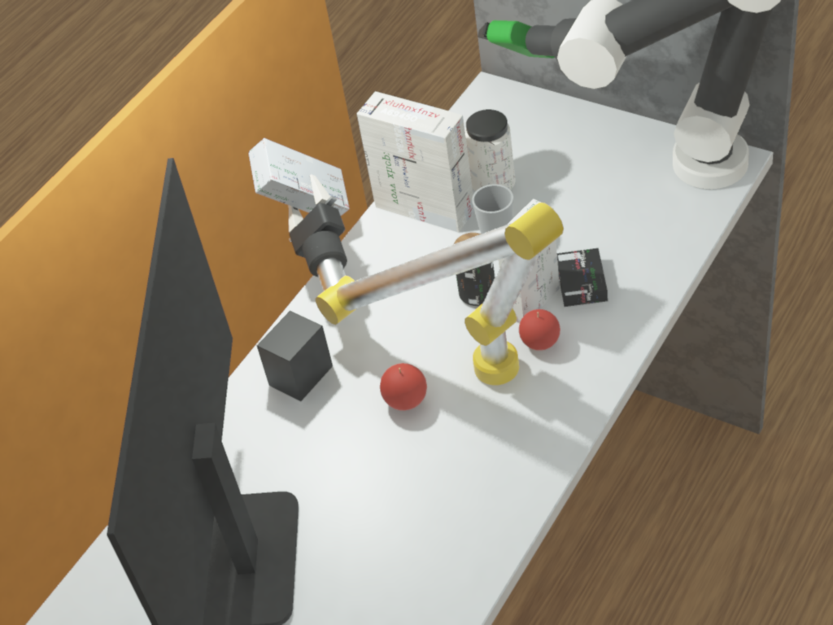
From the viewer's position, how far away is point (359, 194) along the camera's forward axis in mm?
3189

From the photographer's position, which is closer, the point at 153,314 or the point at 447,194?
the point at 153,314

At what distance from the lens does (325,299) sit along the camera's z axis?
2213 mm

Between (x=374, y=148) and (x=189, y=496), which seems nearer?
(x=189, y=496)

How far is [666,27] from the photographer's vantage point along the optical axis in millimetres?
2195

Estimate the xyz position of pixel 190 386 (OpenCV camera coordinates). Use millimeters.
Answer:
(-288, 95, 1863)

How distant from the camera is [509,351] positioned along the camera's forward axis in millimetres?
2208

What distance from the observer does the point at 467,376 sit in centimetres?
223.1

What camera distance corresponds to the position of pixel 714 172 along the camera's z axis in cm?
241.3

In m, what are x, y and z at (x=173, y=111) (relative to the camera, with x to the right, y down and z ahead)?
(-0.420, -0.348, 2.526)

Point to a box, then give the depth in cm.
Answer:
[582,277], 230.0 cm

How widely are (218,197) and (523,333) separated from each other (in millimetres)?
774

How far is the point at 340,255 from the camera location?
2.27 m

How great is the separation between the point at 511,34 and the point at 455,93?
1.61m

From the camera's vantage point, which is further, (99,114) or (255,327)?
(99,114)

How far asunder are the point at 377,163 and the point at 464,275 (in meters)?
0.28

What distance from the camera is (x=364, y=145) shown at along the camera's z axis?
7.875ft

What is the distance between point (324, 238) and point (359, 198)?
3.047ft
